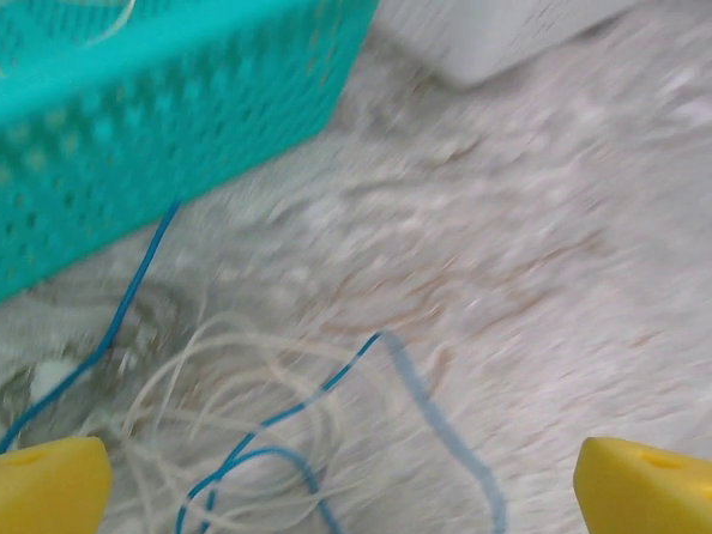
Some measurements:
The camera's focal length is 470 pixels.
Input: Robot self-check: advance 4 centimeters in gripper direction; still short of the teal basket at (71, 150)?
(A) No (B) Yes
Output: B
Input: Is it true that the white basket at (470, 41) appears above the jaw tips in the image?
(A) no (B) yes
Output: B
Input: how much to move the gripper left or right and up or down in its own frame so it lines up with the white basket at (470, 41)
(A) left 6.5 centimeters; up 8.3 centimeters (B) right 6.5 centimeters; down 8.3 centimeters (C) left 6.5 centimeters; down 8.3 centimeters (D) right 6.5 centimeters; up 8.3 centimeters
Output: D
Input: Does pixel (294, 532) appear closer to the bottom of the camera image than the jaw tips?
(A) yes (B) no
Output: A
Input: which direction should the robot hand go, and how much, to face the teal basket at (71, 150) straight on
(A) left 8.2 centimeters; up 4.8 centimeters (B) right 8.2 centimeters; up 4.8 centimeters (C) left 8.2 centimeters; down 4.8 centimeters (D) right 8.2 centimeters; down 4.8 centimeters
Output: A
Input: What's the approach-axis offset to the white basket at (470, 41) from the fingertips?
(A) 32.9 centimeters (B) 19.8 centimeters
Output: B
